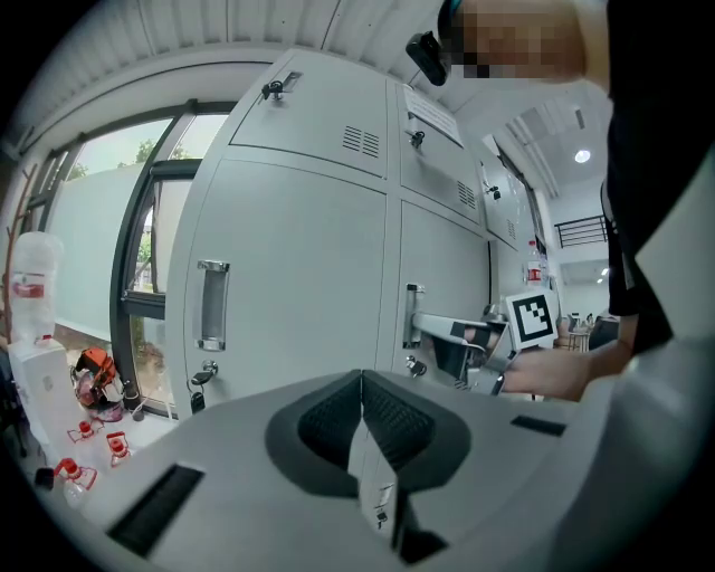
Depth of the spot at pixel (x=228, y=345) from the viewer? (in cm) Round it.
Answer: 17 cm.
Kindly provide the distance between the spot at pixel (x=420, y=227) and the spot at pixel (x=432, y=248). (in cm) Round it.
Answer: 5 cm.
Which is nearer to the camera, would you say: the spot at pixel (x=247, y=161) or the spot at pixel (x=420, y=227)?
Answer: The spot at pixel (x=247, y=161).
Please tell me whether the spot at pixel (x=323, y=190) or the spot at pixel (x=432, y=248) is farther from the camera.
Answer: The spot at pixel (x=432, y=248).
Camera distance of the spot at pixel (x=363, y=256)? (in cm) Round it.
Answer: 24 cm.
